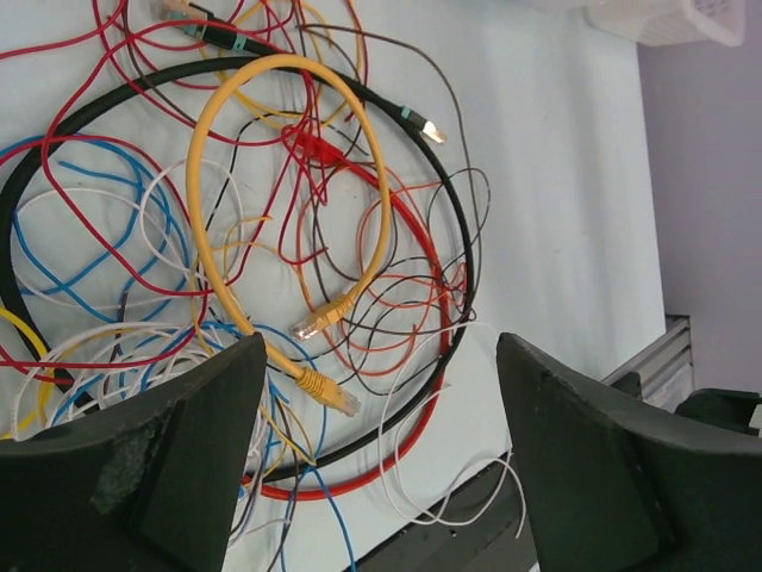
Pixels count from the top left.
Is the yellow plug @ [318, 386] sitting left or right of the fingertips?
Left.
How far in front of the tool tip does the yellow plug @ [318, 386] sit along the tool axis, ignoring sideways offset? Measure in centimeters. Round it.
Approx. 4 centimeters.
